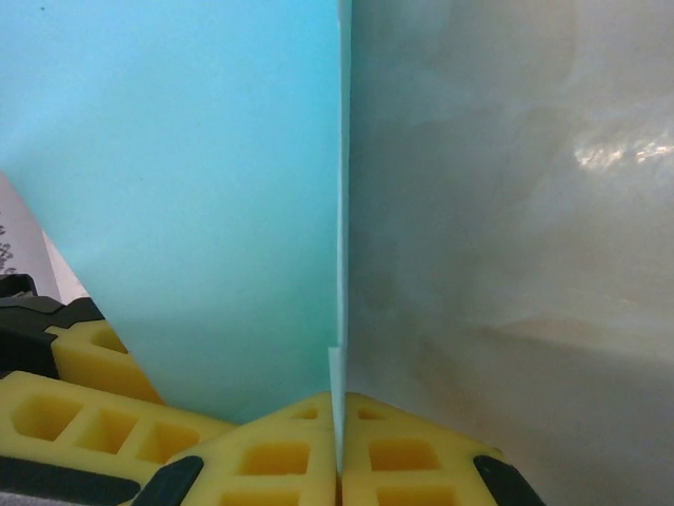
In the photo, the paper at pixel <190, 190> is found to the left of the gripper.
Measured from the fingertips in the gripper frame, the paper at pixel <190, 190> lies 3.2 cm to the left, 4.7 cm up and 1.7 cm forward.
